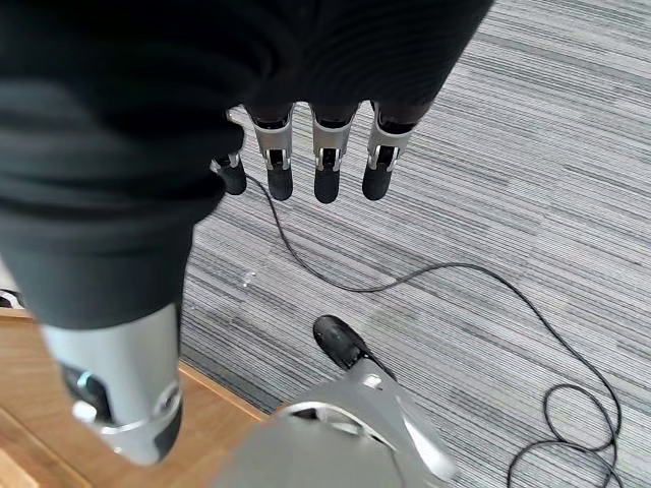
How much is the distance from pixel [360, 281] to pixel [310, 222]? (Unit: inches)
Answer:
around 6.4 inches
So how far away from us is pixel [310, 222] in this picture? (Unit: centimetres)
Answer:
around 68.4 centimetres
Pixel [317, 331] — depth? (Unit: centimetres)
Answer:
around 56.4 centimetres
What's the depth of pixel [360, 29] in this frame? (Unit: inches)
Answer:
around 2.6 inches
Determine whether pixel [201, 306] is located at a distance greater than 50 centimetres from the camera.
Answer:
yes
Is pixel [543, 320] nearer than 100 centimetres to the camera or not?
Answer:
yes
